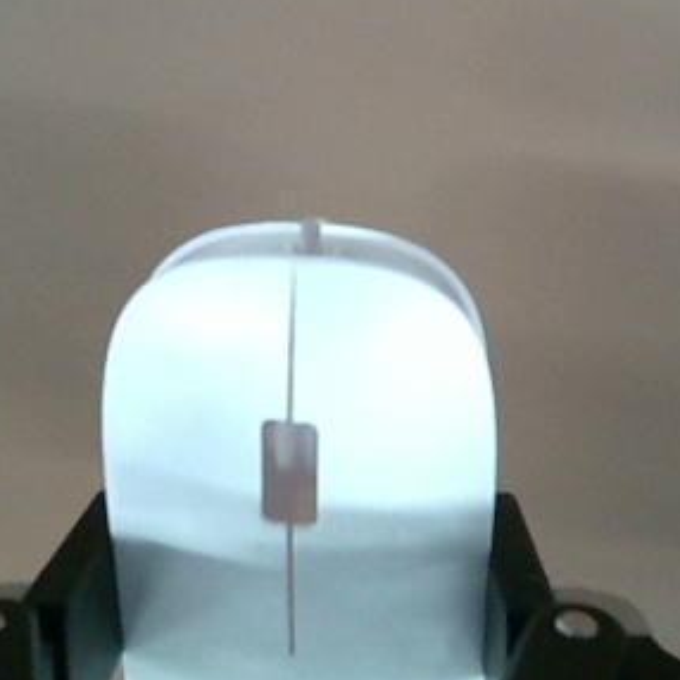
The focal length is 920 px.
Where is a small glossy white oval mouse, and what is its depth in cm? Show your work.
Pixel: (298, 412)
Edge pixels: (108, 500), (493, 500)
Span in the image = 493 − 108 = 385 px
Real span ≈ 5.5 cm
Distance from the camera = focal length × real span / span in the image = 920 × 5.5 / 385 = 13.1 cm
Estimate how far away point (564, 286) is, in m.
0.265
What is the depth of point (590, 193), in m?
0.256
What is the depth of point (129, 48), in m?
0.258
